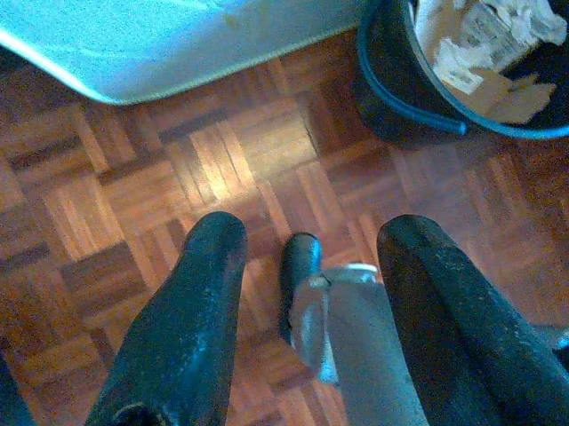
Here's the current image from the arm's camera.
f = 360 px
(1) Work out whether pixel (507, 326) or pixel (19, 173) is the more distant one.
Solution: pixel (19, 173)
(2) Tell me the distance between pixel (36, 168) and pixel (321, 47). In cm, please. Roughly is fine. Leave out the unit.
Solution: 57
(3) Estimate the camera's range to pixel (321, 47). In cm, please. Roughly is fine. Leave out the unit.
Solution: 65
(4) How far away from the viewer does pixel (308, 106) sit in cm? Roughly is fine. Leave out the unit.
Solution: 66
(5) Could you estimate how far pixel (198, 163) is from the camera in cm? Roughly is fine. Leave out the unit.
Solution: 66
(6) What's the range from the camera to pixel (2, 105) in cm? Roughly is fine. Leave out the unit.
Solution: 66
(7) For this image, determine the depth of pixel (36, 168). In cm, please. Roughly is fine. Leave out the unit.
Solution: 66
